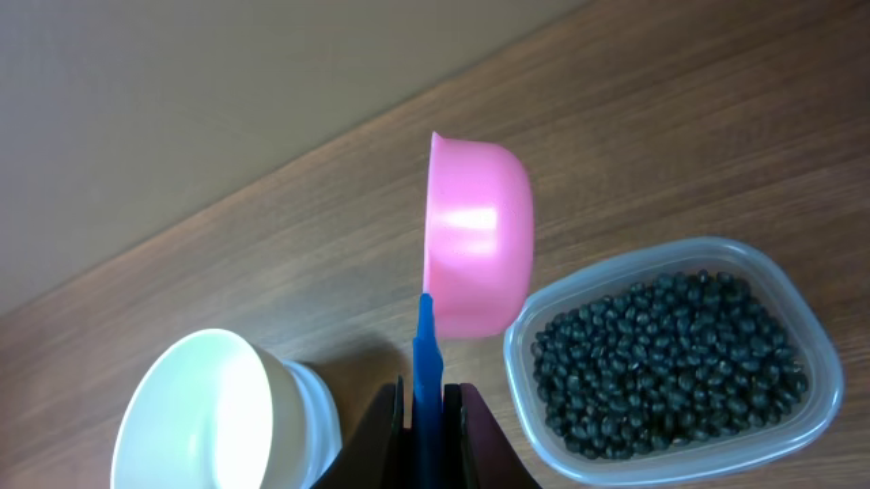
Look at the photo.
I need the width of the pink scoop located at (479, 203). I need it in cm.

approx. 3.2cm

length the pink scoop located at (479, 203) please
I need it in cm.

approx. 6.1cm

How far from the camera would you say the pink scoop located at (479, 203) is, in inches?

approx. 5.1in

